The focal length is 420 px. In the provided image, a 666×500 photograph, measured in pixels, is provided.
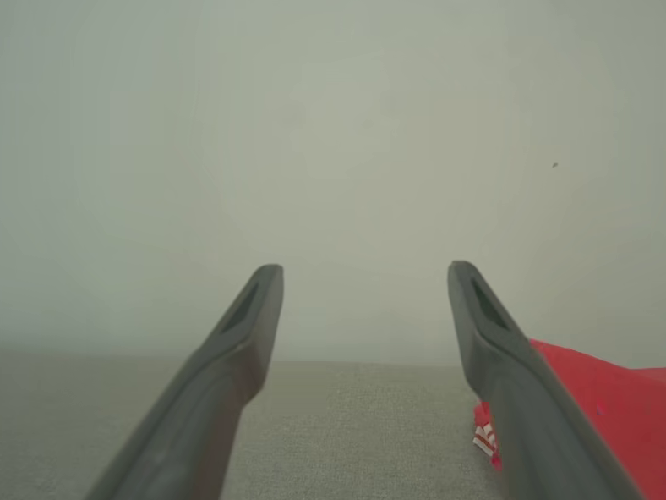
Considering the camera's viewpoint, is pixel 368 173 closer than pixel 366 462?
No

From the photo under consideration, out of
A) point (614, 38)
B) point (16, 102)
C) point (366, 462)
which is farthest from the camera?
point (16, 102)

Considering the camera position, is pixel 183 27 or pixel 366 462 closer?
pixel 366 462

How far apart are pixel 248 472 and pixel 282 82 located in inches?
16.75

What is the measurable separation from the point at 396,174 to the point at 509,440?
484mm

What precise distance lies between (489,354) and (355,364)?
1.249ft

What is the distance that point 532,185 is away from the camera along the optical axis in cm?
51.0

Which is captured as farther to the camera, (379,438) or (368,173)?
(368,173)

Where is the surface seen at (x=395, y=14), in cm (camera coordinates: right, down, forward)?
(7.2, -27.2, 48.1)

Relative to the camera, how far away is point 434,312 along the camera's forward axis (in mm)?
574

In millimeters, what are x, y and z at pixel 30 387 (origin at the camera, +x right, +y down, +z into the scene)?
(-268, 123, 388)

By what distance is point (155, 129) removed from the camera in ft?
1.84

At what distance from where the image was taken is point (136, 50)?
1.759 feet

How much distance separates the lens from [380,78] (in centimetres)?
50.2

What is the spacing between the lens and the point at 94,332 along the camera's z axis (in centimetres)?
65.7

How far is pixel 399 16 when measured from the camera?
48.1 cm

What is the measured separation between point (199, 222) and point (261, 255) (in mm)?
92

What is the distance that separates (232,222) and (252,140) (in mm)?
112

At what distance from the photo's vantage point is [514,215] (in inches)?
20.63

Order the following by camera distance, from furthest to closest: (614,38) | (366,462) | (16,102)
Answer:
(16,102) > (614,38) > (366,462)

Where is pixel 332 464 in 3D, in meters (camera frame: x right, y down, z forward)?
(0.000, 0.158, 0.300)

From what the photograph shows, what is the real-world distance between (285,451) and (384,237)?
1.034ft

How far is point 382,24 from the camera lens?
48.6cm
